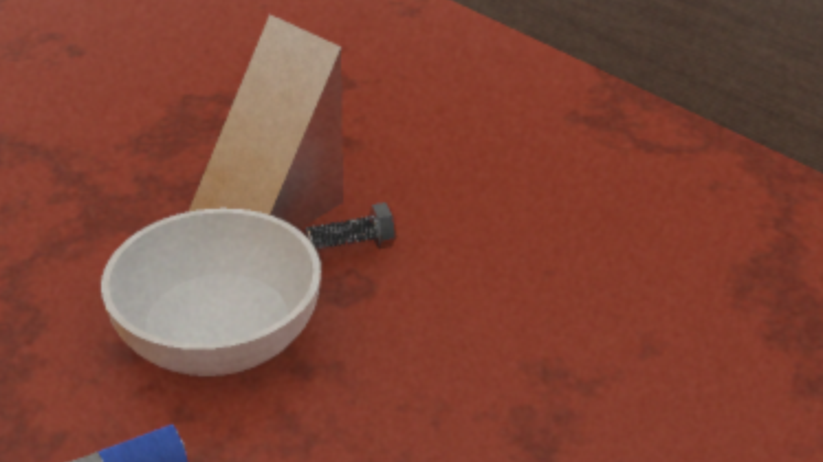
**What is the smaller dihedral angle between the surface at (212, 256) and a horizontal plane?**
Approximately 54°.

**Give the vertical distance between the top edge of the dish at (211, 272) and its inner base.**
Approximately 26 millimeters.

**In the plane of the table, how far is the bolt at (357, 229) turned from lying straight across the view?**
Approximately 19°.

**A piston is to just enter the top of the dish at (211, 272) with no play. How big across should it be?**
Approximately 85 millimeters.

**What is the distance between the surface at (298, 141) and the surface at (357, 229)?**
Approximately 50 millimeters.

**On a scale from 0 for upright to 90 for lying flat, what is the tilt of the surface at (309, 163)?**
Approximately 0°.

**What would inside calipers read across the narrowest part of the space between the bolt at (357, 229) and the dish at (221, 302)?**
Approximately 16 millimeters.

